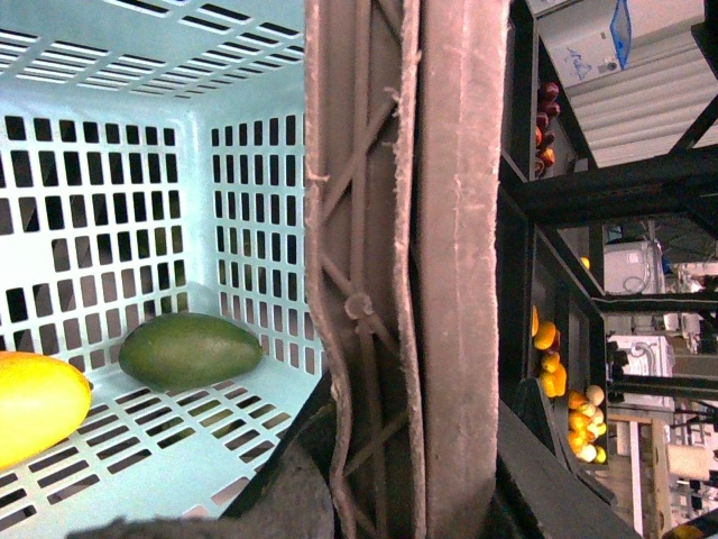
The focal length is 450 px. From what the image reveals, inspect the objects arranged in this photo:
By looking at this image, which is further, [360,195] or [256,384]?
[256,384]

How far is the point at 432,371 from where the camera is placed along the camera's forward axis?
71 mm

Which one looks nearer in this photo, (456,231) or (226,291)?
(456,231)

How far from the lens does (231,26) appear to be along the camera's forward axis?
20.6 centimetres

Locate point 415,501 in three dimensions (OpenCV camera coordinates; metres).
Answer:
(0.009, 0.035, 0.070)

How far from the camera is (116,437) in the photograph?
277 millimetres

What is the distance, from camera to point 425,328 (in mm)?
71

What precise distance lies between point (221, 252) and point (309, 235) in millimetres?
309

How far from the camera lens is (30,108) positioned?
0.862ft

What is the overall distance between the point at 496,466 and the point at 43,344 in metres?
0.319

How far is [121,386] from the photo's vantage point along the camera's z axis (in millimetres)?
321

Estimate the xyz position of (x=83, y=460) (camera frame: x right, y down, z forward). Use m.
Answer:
(-0.162, 0.109, 0.261)

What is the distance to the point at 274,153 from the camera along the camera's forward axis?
310 mm

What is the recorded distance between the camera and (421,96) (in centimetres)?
7.0

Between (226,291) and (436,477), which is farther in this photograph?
(226,291)

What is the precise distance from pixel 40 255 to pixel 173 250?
9.2 centimetres

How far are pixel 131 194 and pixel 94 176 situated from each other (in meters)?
0.026

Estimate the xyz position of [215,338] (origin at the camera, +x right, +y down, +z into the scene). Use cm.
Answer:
(-10.6, 4.7, 33.2)

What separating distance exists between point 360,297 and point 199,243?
322 mm

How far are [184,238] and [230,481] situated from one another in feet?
0.631

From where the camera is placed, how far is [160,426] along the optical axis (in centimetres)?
29.1
